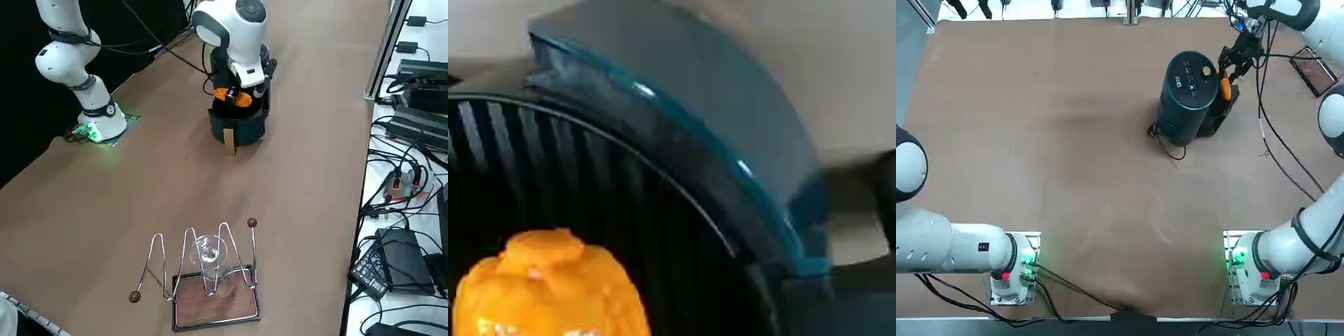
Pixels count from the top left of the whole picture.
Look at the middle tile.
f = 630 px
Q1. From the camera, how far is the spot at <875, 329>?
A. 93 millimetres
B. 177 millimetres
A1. B.

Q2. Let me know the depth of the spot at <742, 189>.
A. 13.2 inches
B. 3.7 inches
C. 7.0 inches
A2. C.

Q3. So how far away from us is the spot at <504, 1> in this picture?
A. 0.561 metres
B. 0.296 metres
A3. B.

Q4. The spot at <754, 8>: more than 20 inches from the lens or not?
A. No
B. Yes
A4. A.

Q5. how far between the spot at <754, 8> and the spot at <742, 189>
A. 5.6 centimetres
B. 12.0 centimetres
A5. B.

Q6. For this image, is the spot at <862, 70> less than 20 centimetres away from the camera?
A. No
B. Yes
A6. A.

